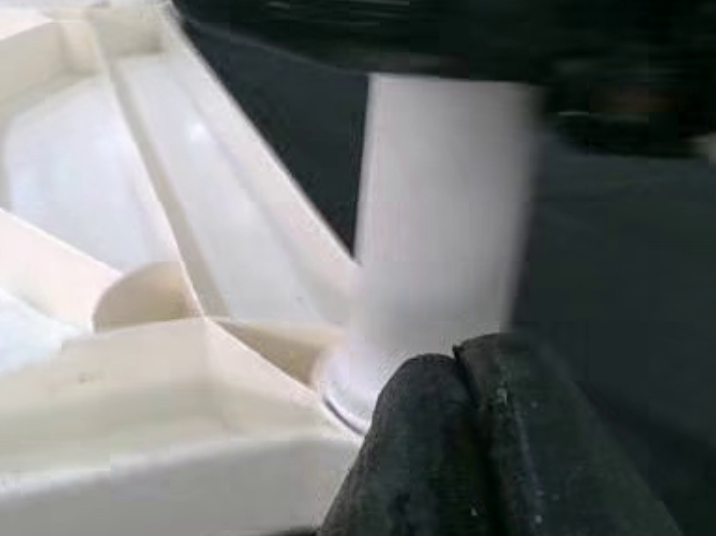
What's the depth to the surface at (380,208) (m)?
0.160 m.
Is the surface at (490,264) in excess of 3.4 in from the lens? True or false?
True.
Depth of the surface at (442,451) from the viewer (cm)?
6.8 cm.
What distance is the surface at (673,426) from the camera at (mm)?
229 mm.
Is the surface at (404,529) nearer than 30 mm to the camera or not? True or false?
False.
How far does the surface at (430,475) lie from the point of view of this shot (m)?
0.065 m.
